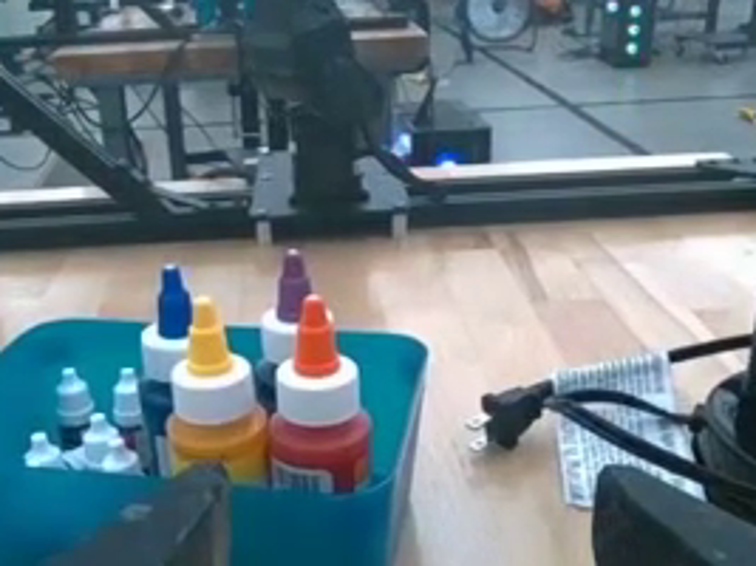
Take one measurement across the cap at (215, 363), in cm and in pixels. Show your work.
True size: about 3.6 cm
Edge pixels: (215, 309), (215, 423)
Size in pixels = 423 - 309 = 114 px
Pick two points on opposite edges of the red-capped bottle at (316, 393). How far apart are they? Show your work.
True size: about 2.5 cm
Edge pixels: (278, 393), (358, 393)
Size in pixels = 358 - 278 = 80 px
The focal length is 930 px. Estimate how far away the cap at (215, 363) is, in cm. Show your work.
Depth = focal length * true size / size in pixels = 930 * 3.6 / 114 = 29.4 cm
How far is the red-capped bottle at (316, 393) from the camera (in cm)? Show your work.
Depth = focal length * true size / size in pixels = 930 * 2.5 / 80 = 29.1 cm
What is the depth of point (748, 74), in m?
3.917
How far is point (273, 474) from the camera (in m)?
0.311
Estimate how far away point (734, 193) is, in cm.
74.3
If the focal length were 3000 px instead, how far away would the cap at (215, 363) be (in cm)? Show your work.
Depth = focal length * true size / size in pixels = 3000 * 3.6 / 114 = 94.7 cm
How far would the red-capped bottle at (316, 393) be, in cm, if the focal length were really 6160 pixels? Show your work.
Depth = focal length * true size / size in pixels = 6160 * 2.5 / 80 = 192.5 cm
